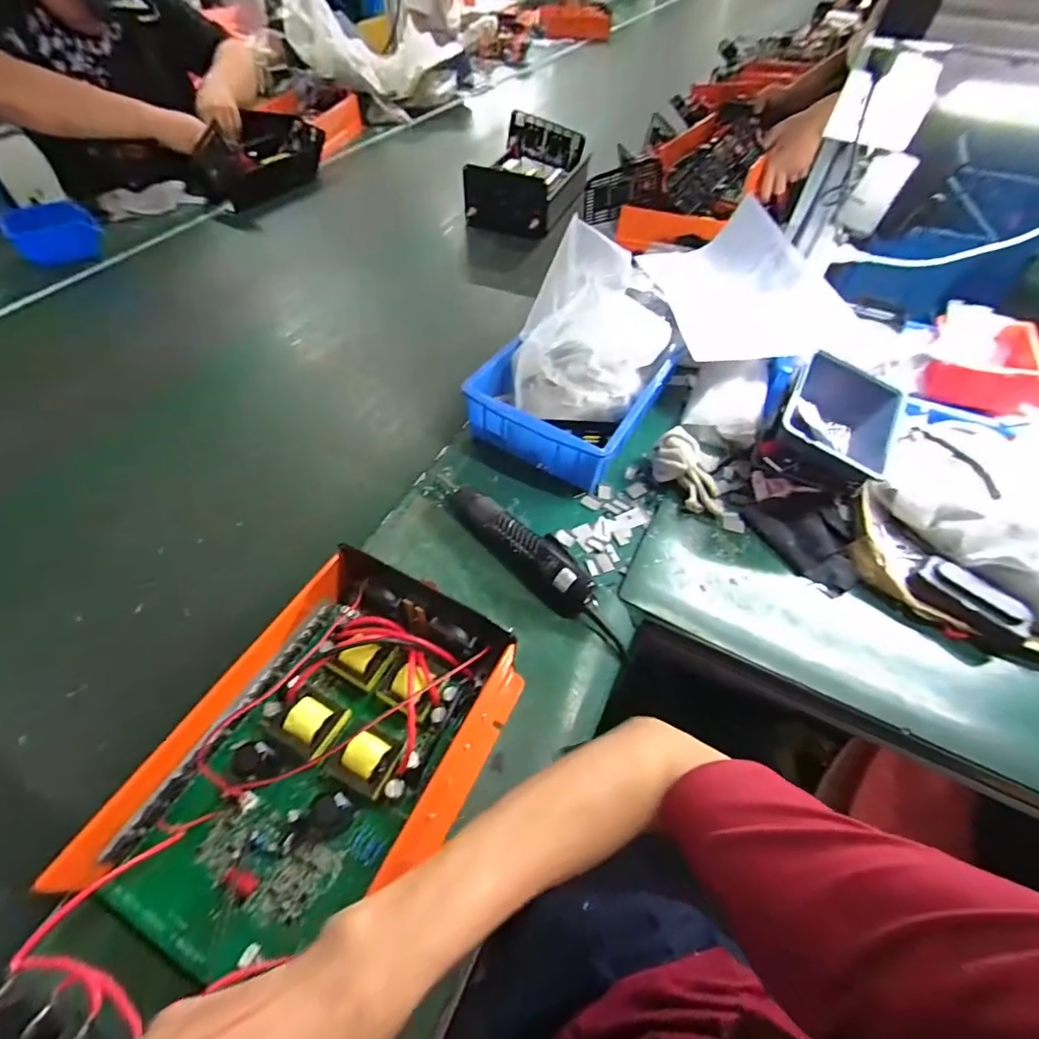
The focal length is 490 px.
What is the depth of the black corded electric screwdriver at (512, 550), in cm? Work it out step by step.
Opposite edges: (452, 488), (582, 613)
Physical size across the line of sight ≈ 20.4 cm
Size in pixels = √((582 − 452)² + (613 − 488)²) = 180 px
Distance from the camera = focal length × physical size / size in pixels = 490 × 20.4 / 180 = 55.5 cm
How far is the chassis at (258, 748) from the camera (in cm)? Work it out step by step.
Opposite edges: (470, 607), (158, 950)
Physical size across the line of sight ≈ 37.4 cm
Size in pixels = √((470 − 158)² + (950 − 607)²) = 464 px
Distance from the camera = focal length × physical size / size in pixels = 490 × 37.4 / 464 = 39.5 cm
